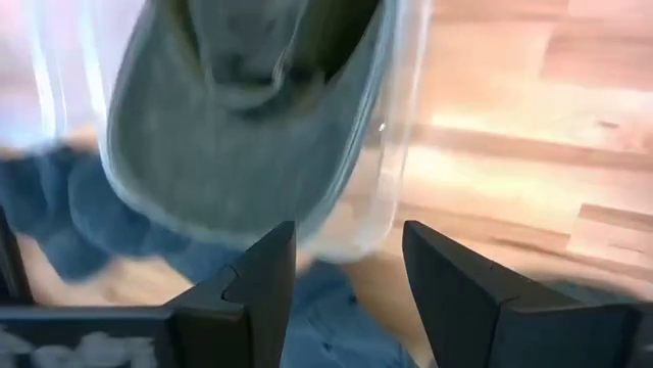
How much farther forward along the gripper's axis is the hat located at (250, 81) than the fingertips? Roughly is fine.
The axial distance from the jaws to the hat located at (250, 81) is 7 inches.
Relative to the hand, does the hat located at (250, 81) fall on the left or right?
To bring the tool in line with the hat located at (250, 81), nudge it left.
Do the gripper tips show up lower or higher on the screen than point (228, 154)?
The gripper tips are lower in the 2D image.
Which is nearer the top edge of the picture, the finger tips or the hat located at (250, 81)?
The hat located at (250, 81) is nearer the top of the picture than the finger tips.
